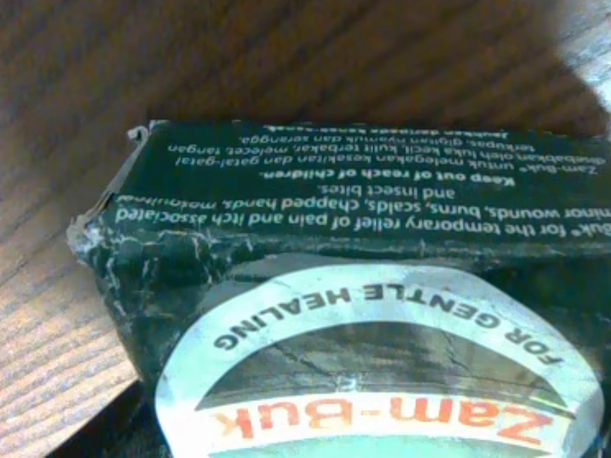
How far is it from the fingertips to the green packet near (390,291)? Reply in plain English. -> The gap from the gripper tips to the green packet near (390,291) is around 4.8 centimetres.
